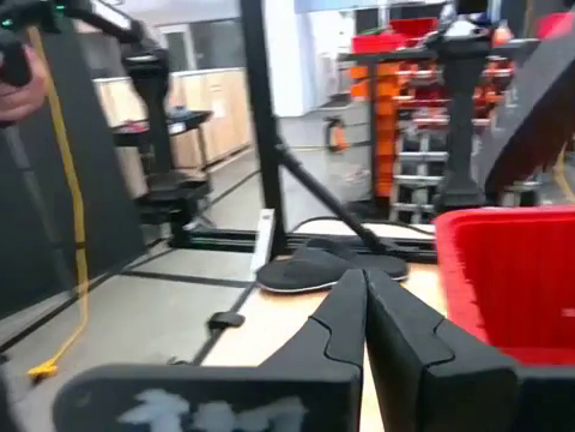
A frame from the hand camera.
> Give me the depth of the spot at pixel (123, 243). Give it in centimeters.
Approximately 268.2 cm.
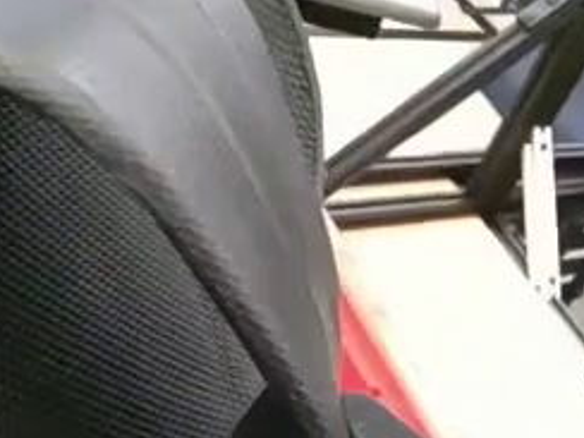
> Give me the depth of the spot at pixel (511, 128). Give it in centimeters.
Approximately 70.4 cm.
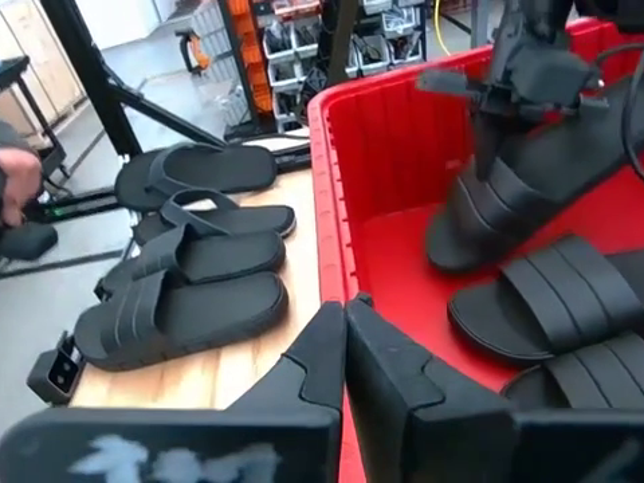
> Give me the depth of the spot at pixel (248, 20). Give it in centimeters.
Approximately 229.9 cm.
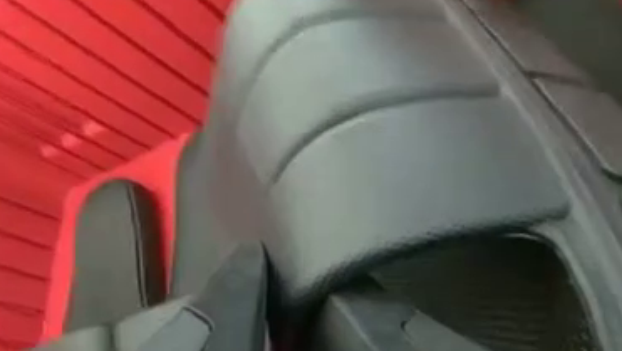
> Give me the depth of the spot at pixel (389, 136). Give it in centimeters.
Approximately 9.8 cm.
